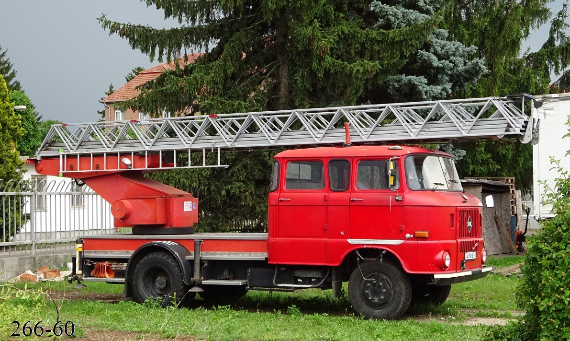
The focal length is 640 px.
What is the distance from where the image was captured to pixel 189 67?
63.3 feet

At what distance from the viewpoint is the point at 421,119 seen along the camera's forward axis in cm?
1093

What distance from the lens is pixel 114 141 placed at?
40.3ft

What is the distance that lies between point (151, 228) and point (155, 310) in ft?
6.76

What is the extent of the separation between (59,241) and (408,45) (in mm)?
10545

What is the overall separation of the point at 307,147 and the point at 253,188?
6.94 meters

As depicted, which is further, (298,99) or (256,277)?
(298,99)

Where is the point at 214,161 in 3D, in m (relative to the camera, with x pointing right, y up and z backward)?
(-2.03, 0.25, -18.47)

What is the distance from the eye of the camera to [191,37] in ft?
63.2

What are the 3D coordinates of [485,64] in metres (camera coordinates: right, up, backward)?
(7.55, 3.99, -24.14)

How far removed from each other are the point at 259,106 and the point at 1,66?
196 feet

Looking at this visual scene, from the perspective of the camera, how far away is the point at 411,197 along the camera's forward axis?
9500mm

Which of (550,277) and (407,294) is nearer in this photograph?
(550,277)

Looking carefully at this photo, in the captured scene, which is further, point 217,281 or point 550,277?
point 217,281

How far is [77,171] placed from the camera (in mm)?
12477

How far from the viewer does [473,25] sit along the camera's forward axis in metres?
24.4

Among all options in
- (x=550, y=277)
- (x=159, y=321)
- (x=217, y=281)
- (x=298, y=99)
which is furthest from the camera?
(x=298, y=99)

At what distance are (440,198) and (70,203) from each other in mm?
10941

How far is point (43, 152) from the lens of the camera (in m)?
12.7

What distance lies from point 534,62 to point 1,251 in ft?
76.1

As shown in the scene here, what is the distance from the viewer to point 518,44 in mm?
23516

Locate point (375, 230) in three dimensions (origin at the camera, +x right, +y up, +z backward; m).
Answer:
(1.38, -0.91, -9.68)

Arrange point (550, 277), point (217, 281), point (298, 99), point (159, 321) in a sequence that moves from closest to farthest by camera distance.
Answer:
point (550, 277) → point (159, 321) → point (217, 281) → point (298, 99)
